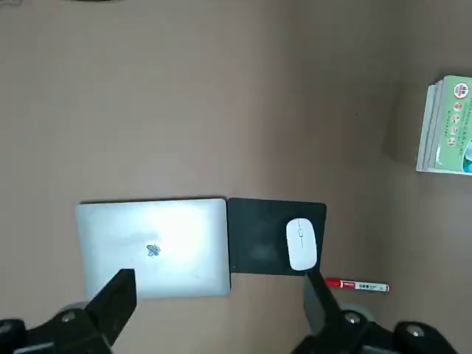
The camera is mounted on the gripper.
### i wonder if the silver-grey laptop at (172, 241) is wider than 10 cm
Yes

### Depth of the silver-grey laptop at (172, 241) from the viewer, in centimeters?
I'd estimate 58.9 cm.

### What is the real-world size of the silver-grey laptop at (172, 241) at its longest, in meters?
0.303 m, roughly.

